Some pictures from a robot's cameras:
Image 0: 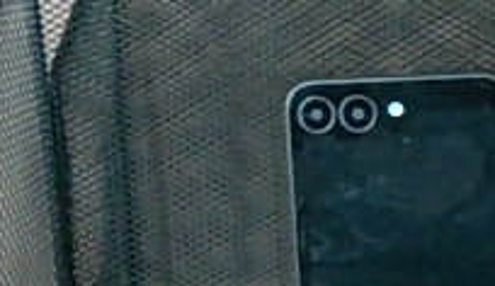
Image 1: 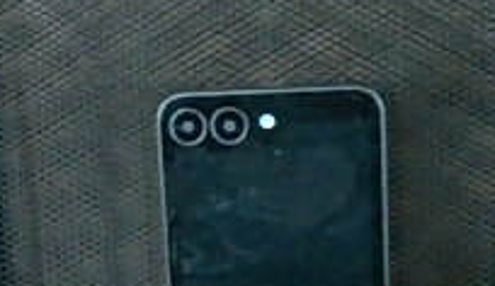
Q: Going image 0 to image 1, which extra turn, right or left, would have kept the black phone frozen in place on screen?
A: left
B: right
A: A: left
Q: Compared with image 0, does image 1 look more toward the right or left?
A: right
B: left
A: A: right
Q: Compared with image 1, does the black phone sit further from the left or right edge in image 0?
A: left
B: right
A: A: left
